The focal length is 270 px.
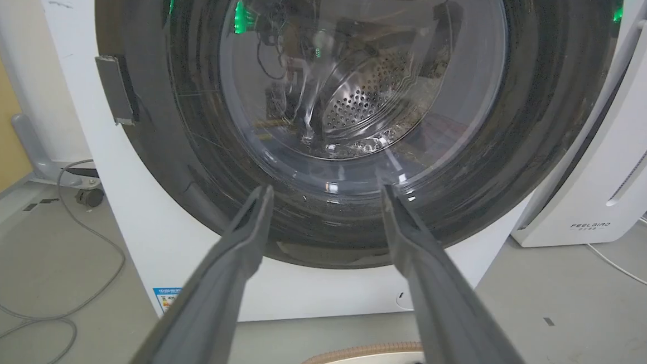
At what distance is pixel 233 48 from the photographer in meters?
0.28

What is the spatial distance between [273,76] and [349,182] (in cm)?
16.6

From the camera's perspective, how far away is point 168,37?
0.23m

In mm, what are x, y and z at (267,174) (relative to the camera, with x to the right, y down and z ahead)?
(-70, -9, 341)

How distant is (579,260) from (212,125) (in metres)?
1.03

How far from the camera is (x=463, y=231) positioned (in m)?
0.36

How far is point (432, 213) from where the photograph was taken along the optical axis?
1.171 feet

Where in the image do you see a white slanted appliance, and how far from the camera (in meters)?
[607,167], 0.600 meters

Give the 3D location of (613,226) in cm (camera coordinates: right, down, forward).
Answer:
(86.8, 13.5, 75.3)

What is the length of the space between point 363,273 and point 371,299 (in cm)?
8.3

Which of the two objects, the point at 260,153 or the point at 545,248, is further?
the point at 545,248

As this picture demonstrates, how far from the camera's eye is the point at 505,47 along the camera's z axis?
282 millimetres

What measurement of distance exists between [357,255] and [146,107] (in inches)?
11.71

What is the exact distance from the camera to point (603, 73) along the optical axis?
25.2 centimetres

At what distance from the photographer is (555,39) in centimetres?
24.9

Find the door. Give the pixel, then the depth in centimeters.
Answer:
[201,150], 29.2 centimeters

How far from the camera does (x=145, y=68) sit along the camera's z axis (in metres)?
0.24

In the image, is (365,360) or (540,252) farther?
(540,252)

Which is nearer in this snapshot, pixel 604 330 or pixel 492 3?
pixel 492 3
